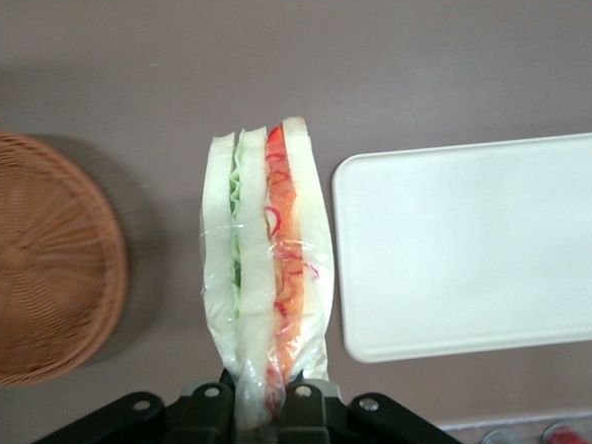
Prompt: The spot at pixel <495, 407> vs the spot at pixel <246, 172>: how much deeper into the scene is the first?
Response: 0.355 m.

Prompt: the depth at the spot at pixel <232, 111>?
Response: 0.469 m.

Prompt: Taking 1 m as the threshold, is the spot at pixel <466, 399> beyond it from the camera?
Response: No.

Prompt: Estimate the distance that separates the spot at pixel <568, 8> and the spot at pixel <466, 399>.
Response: 0.499 m.

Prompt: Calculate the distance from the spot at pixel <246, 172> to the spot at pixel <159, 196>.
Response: 0.344 m.

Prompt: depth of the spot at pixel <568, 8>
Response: 0.459 m.

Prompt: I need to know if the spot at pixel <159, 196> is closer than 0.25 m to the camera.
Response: No.

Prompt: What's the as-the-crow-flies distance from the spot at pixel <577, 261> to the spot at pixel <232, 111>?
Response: 0.475 m.

